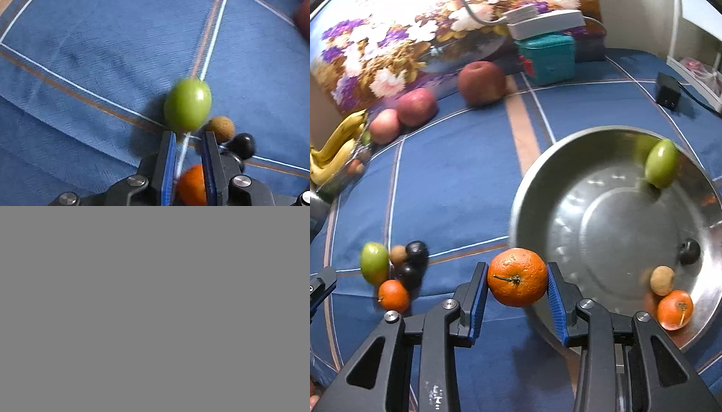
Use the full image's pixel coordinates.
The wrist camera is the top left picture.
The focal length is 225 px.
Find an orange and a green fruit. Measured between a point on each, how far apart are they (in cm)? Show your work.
Orange: at (192, 187), depth ≈ 15.8 cm
Green fruit: at (188, 108), depth ≈ 17.1 cm
Difference in the image plane ≈ 6.0 cm
Depth difference = 17.1 - 15.8 = 1.3 cm
Distance = √(difference in the image plane² + depth difference²) = √(6.0² + 1.3²) = 6.1 cm
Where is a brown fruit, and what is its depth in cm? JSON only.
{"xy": [220, 129], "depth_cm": 19.4}
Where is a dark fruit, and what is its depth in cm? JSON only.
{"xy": [242, 145], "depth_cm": 19.8}
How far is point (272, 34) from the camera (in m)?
0.298
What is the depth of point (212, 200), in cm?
7.5
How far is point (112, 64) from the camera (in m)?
0.196
